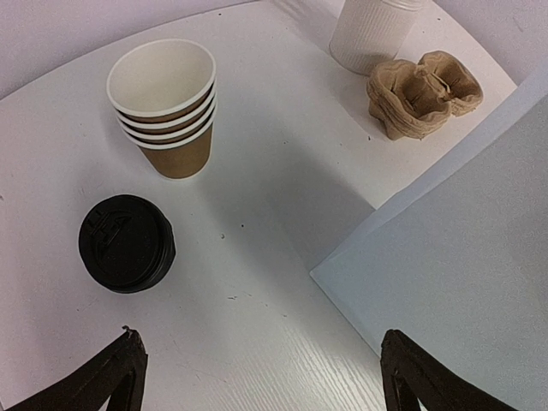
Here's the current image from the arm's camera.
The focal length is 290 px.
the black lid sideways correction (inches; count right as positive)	-5
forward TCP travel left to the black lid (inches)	5
